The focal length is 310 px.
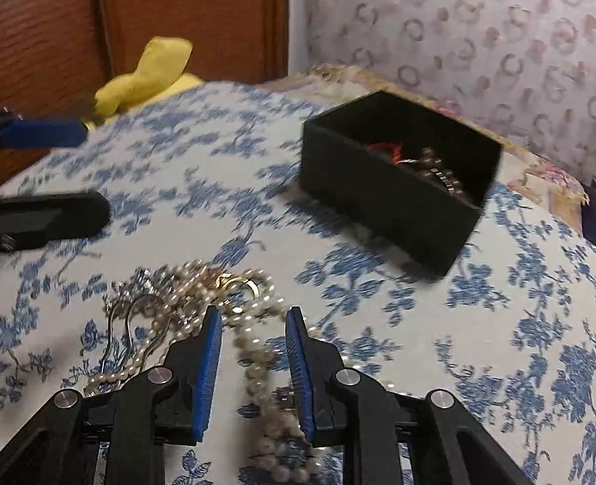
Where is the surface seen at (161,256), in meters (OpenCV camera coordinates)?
(-0.086, 0.009, 0.185)

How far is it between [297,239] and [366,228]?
5.0cm

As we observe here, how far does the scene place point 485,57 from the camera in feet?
4.502

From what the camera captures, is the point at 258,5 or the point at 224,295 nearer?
the point at 224,295

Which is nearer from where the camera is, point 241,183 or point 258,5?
point 241,183

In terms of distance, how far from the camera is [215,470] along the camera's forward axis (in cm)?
10.5

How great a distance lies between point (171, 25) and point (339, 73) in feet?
2.397

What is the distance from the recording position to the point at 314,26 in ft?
6.052

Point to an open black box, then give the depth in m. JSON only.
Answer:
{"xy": [397, 202], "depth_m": 0.184}

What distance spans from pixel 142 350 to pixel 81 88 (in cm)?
84.6

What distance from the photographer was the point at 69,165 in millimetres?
255

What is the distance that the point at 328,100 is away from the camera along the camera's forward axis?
40.81 inches

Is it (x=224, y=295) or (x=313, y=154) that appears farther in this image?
(x=313, y=154)

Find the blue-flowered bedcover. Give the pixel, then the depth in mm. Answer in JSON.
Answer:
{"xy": [509, 354], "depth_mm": 152}

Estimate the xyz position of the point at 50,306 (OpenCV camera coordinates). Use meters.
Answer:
(-0.152, 0.042, 0.147)

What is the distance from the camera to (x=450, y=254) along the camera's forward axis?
0.177 m

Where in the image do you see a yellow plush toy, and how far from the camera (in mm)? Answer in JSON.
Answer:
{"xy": [149, 75], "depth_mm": 510}

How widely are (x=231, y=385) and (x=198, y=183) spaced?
164mm

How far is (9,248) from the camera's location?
0.066 meters

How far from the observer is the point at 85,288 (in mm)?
160
